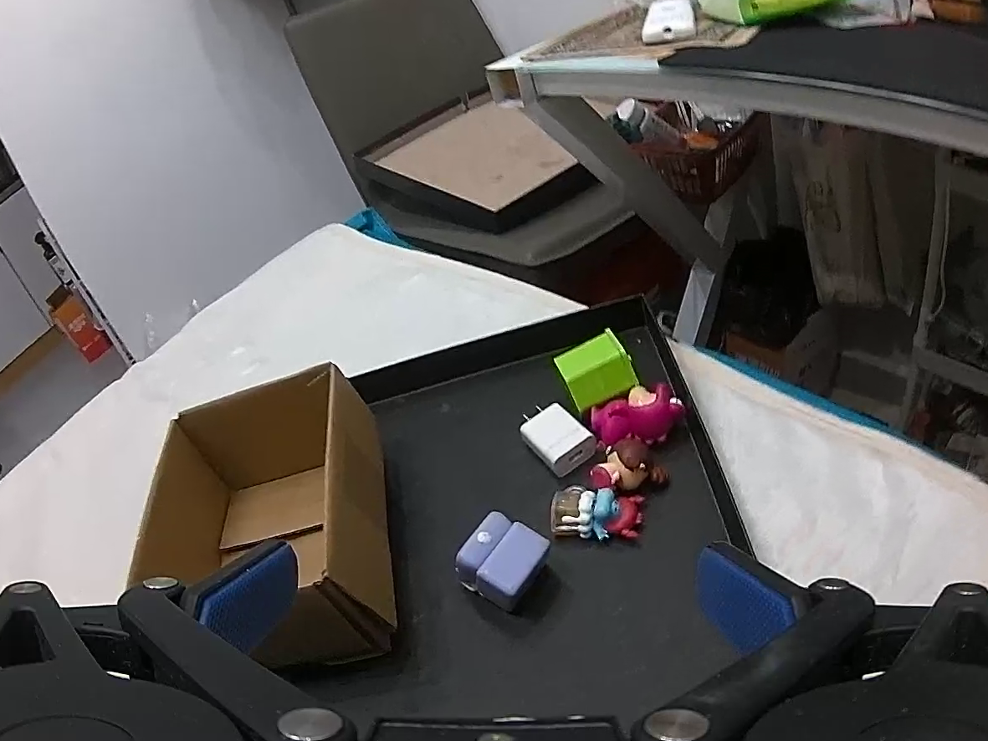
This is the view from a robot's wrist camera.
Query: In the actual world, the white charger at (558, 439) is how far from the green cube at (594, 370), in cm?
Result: Approximately 6 centimetres.
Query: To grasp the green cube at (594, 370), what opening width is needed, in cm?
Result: Maybe 5 centimetres.
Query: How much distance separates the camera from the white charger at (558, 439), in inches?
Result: Looks like 17 inches.
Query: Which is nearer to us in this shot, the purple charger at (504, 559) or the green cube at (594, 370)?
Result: Should be the purple charger.
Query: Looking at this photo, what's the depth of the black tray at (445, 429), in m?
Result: Looks like 0.51 metres.
